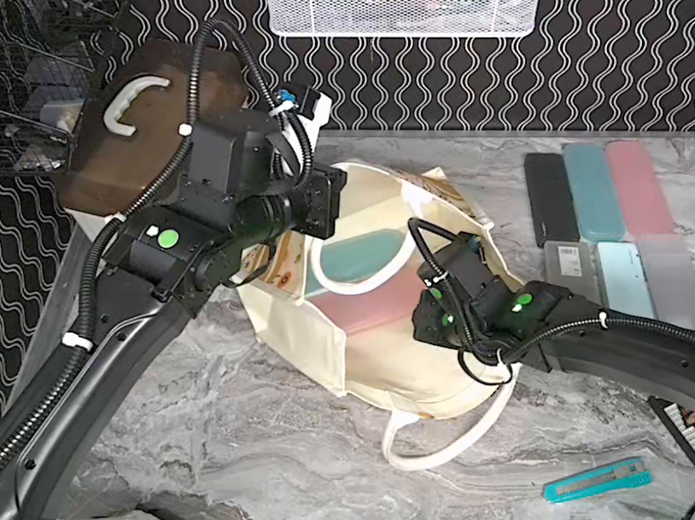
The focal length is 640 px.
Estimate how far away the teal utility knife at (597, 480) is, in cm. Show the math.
Edge pixels: (542, 491), (652, 468)
Physical size ~ 14.8 cm
Size in pixels = sqrt((652 - 542)**2 + (491 - 468)**2) = 112 px
Distance = focal length * physical size / size in pixels = 640 * 14.8 / 112 = 84.6 cm
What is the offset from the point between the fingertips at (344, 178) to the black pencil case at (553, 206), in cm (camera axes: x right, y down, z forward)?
34.5, 3.5, 40.1
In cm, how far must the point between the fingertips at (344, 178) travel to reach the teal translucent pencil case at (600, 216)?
56.1
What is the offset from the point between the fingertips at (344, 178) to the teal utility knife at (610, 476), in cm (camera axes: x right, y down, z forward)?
34.1, 38.7, 11.6
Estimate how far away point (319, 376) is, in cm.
74.5
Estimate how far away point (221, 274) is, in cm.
50.5
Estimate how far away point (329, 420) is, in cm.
88.7
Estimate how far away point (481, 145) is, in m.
1.215
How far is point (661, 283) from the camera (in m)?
1.011
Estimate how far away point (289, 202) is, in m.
0.596
